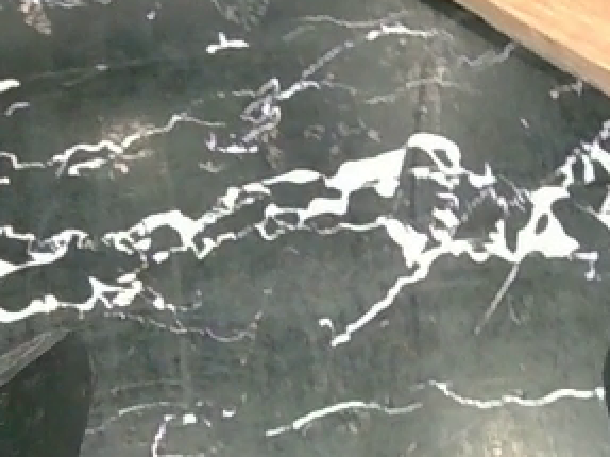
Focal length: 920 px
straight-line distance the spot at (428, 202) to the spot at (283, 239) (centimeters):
5.6
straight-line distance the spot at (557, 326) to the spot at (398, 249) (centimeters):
6.4
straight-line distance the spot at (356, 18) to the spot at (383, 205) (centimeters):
8.6
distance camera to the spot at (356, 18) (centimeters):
38.1
